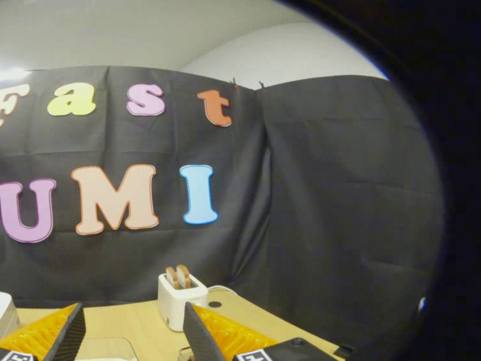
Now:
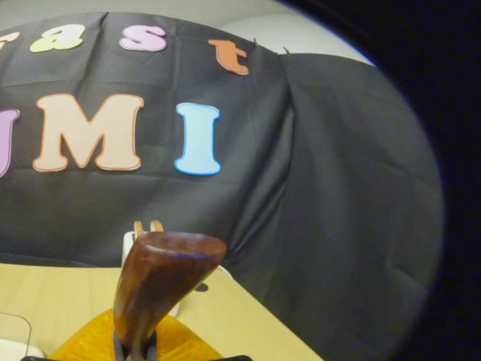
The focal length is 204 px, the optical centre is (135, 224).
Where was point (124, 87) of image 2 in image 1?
[138, 156]
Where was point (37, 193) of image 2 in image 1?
[77, 250]
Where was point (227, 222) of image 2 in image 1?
[227, 255]
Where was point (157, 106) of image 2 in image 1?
[165, 171]
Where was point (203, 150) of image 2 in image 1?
[203, 204]
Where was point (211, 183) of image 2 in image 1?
[212, 228]
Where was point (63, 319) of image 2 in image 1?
[131, 340]
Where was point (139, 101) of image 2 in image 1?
[152, 170]
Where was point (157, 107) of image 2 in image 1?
[165, 172]
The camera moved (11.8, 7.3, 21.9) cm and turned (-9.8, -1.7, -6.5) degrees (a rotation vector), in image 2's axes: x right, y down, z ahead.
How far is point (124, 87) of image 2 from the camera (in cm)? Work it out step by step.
In image 1: (138, 156)
Lens distortion: too large to triangulate
Estimated depth ≈ 54.9 cm
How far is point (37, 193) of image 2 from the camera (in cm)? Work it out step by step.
In image 1: (77, 250)
Lens distortion: too large to triangulate
Estimated depth ≈ 61.8 cm
